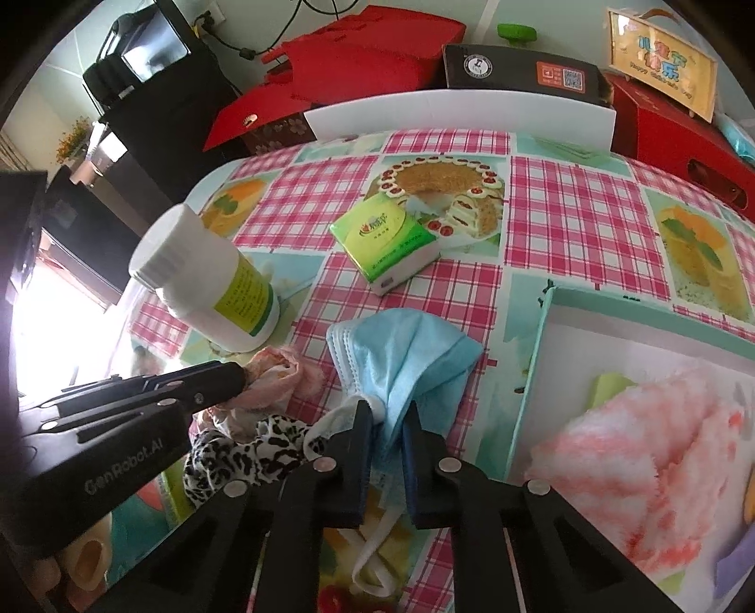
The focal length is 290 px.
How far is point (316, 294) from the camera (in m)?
0.191
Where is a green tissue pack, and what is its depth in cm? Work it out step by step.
Pixel: (385, 241)
Endpoints: (352, 262), (415, 219)
Size in pixels = √((415 - 352)² + (262 - 219)²) = 76 px
True size ≈ 4.5 cm
Distance = focal length · true size / size in pixels = 290 · 4.5 / 76 = 17.2 cm
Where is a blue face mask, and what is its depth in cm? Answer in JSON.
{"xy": [406, 349], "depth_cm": 12.3}
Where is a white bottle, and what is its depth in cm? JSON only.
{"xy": [208, 278], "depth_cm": 13.1}
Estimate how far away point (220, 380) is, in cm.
11.9
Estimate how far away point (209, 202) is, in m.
0.316
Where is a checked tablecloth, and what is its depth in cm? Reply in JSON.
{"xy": [557, 222], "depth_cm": 15.9}
